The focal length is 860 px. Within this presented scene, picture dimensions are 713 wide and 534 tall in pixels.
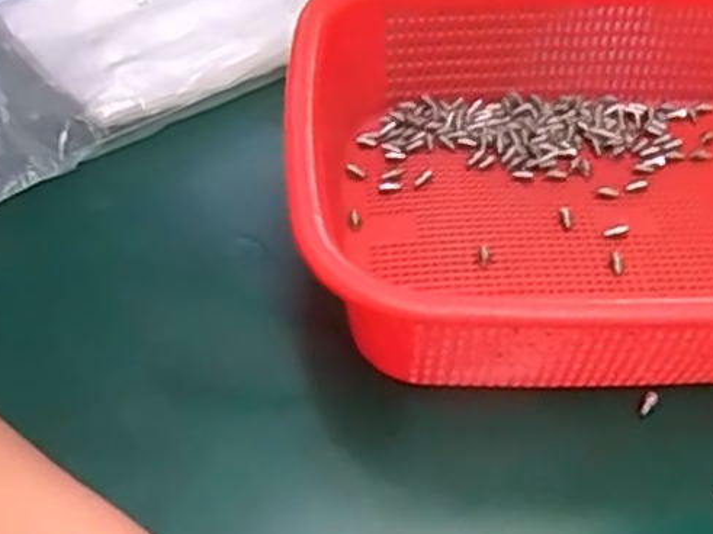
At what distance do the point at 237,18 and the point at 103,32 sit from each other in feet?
0.232

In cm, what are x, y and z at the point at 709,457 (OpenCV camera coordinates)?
(13.0, 7.0, 30.6)

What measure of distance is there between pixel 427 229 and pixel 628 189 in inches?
3.79

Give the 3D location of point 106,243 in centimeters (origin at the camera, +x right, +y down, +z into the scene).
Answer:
(-10.9, -1.0, 38.6)

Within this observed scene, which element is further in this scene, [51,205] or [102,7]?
[102,7]

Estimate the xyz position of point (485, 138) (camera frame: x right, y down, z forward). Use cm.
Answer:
(6.3, -6.2, 41.0)

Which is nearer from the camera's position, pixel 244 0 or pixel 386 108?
pixel 386 108

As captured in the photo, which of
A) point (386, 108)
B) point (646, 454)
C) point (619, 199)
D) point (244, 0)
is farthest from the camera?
point (244, 0)

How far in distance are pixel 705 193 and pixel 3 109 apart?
340 millimetres

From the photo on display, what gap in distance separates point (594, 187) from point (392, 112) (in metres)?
0.104

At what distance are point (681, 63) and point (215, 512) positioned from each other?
11.94 inches

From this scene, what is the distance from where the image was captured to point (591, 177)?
39.3 centimetres

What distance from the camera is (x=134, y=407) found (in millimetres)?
335

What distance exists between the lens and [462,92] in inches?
16.84

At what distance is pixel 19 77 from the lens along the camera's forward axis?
1.453ft

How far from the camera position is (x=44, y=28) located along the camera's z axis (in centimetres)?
46.9

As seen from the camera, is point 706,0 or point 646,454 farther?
point 706,0

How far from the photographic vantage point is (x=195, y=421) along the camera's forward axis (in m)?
0.336

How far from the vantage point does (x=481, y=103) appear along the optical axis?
425 mm

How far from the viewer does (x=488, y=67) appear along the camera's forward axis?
421 millimetres

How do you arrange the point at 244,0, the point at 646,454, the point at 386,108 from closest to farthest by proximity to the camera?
the point at 646,454 < the point at 386,108 < the point at 244,0

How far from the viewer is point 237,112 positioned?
1.451ft
